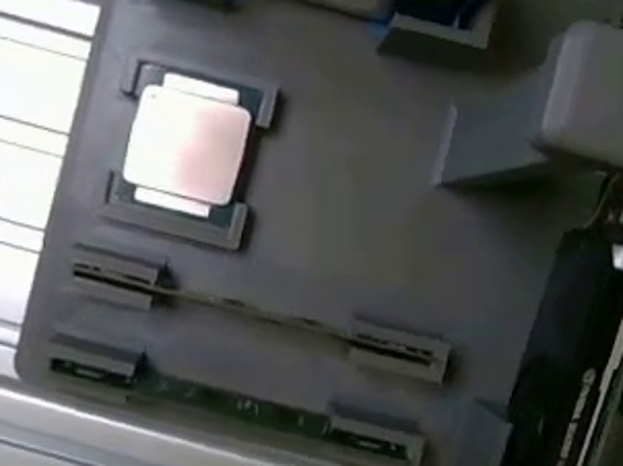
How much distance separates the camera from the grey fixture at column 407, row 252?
roughly 32.0 cm
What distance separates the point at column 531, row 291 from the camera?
roughly 32.4 cm
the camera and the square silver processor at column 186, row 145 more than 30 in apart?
no
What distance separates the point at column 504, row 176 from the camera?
roughly 25.2 cm
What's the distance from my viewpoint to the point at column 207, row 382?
roughly 31.7 cm
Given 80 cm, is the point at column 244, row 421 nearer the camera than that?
yes
